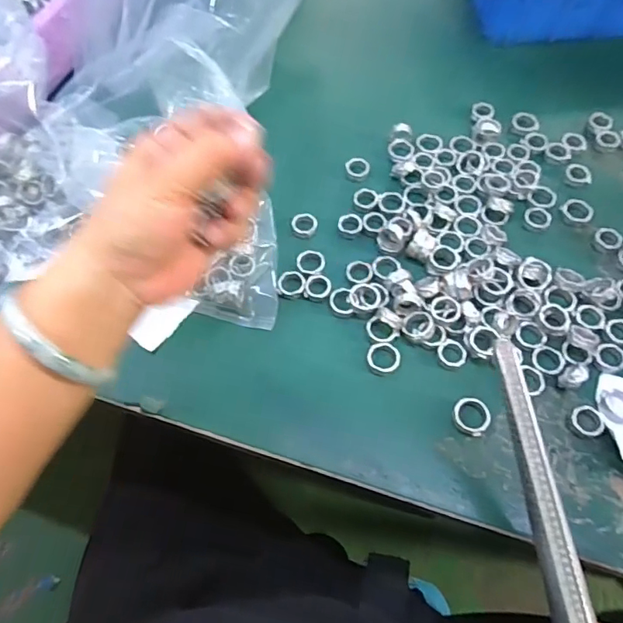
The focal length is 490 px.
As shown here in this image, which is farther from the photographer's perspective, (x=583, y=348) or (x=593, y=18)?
(x=593, y=18)

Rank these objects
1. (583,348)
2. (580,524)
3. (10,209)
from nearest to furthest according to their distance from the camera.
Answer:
(580,524) < (583,348) < (10,209)

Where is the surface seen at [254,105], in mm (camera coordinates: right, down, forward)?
(-55, -194, 467)

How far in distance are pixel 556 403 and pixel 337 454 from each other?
0.158 meters

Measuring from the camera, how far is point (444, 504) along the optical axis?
31.8 centimetres

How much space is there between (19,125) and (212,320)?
0.228 meters

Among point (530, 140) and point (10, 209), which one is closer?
point (10, 209)

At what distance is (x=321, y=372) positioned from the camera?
1.179 feet

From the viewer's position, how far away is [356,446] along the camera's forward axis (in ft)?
1.097

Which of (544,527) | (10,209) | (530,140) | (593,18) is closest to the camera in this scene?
(544,527)

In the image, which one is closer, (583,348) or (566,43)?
(583,348)

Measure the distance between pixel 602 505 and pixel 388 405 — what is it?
146mm

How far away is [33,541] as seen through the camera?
0.949m

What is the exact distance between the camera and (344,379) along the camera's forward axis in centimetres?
35.6

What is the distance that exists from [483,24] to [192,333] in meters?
0.450

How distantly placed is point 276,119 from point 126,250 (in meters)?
0.282

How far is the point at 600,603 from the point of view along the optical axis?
34.37 inches

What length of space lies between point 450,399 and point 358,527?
2.362 feet

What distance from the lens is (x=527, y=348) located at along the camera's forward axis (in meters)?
0.360

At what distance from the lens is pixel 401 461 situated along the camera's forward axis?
0.327 m

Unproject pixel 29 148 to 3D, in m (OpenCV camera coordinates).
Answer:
(-0.237, -0.137, 0.412)

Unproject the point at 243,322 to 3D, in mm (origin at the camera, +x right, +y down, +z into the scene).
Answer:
(-52, 9, 373)

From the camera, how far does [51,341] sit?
23.4cm
